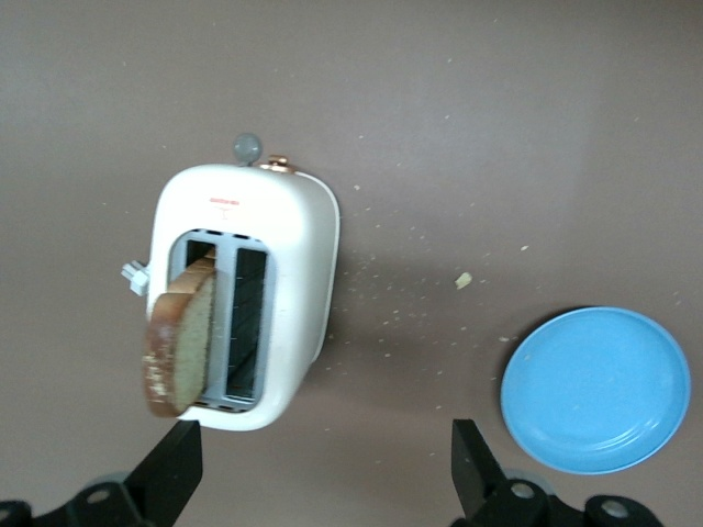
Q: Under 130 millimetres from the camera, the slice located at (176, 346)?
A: No.
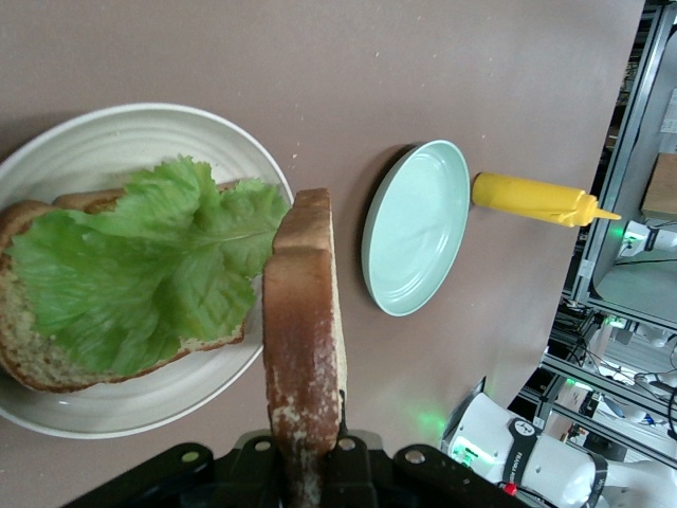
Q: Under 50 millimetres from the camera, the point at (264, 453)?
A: No.
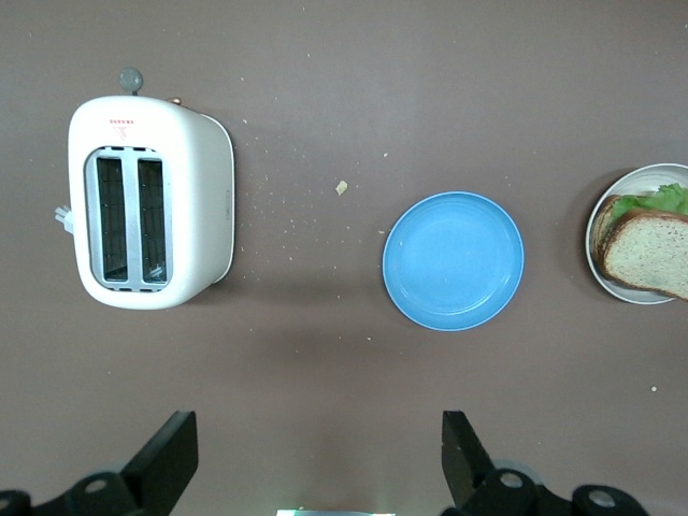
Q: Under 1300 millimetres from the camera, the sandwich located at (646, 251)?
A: Yes.
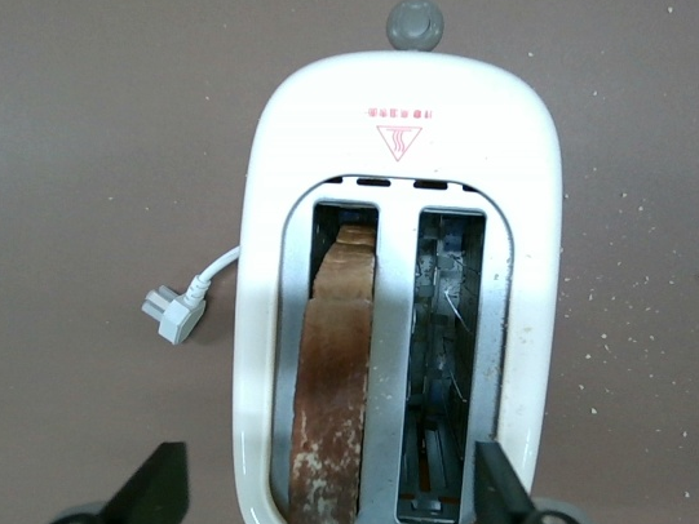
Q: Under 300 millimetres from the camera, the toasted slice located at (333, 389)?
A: Yes.
